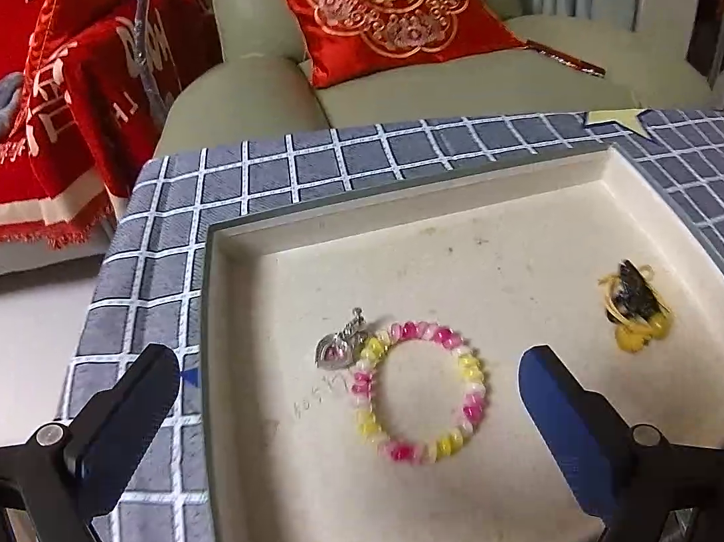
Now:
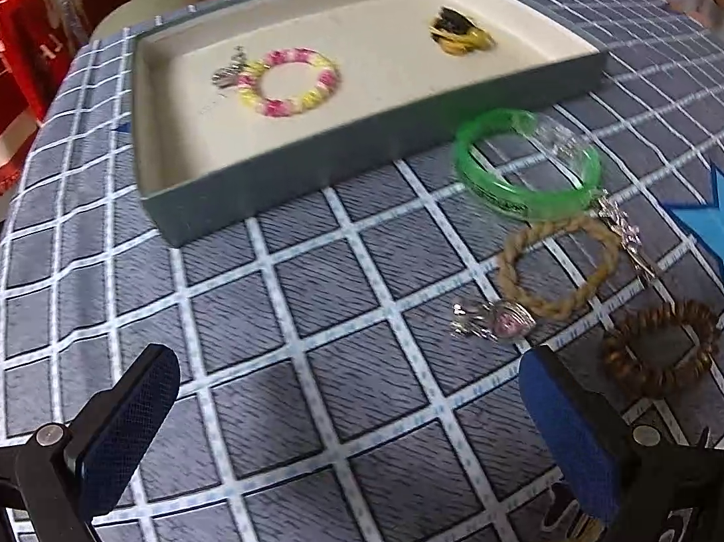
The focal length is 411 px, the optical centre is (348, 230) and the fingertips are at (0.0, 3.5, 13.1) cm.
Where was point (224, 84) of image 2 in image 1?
[331, 366]
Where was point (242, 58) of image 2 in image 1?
[358, 324]
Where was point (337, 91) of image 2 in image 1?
[483, 422]
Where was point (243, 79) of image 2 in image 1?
[360, 381]
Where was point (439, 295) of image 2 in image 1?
out of view
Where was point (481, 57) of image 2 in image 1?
[655, 352]
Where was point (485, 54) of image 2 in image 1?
[661, 344]
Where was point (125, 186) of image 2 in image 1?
[195, 491]
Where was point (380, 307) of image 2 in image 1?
out of view
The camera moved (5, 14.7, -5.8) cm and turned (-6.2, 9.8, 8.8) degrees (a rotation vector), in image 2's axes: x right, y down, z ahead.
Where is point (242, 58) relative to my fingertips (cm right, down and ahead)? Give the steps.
In image 1: (358, 324)
Lens distortion: too large to triangulate
Depth ≈ 26.1 cm
Right of the camera ≈ -7.4 cm
Down from the camera ≈ -12.0 cm
From the fingertips = (right, down, depth) - fingertips = (-7.4, -12.0, 26.1) - (0.0, 3.5, 13.1) = (-7.4, -15.5, 13.0) cm
Between the fingers? no
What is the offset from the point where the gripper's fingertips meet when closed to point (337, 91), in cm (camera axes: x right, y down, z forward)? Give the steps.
In image 1: (483, 422)
Lens distortion: too large to triangulate
Depth ≈ 24.3 cm
Right of the camera ≈ -0.7 cm
Down from the camera ≈ -8.6 cm
From the fingertips = (right, down, depth) - fingertips = (-0.7, -8.6, 24.3) - (0.0, 3.5, 13.1) = (-0.7, -12.1, 11.2) cm
Between the fingers? no
